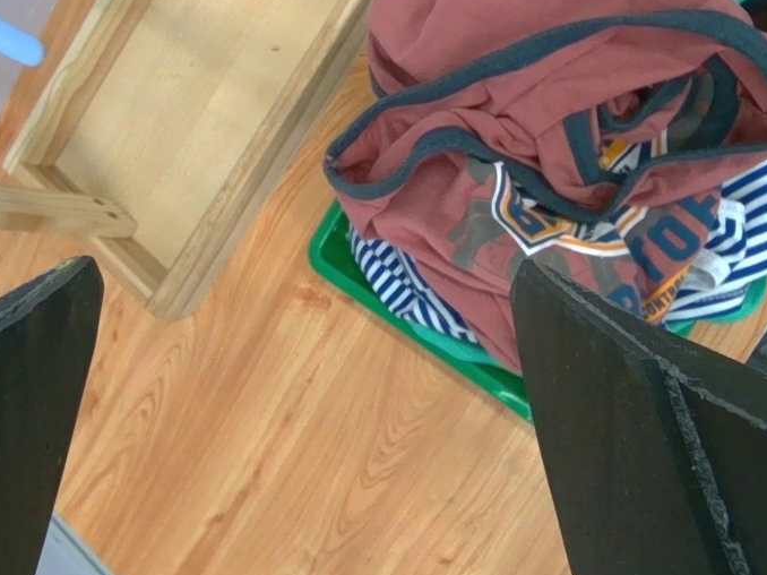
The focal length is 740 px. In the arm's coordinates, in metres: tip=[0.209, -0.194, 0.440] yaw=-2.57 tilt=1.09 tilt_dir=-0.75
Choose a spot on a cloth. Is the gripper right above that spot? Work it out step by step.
Cloth: at (533, 83)
Where the gripper would land: (564, 293)
Error right in the image ≈ 0.011 m, after correcting for the viewing angle (in raw pixels, the point is left of the landing spot)
Error up in the image ≈ 0.106 m
Image right, in the arm's axes = (cos(yaw), sin(yaw)) = (cos(-2.57), sin(-2.57)) = (-0.841, -0.541)
Image up, in the arm's axes = (-sin(yaw), cos(yaw)) = (0.541, -0.841)
Move = error right * image right + error up * image up = 0.011 * (-0.841, -0.541) + 0.106 * (0.541, -0.841) = (0.048, -0.095) m
Goal = tip + move = (0.209, -0.194) + (0.048, -0.095) = (0.257, -0.289) m
Distance to move = sqrt(0.048^2 + (-0.095)^2) = 0.106 m
Lined up (within 0.02 m)? 0.106 >= 0.02, so no
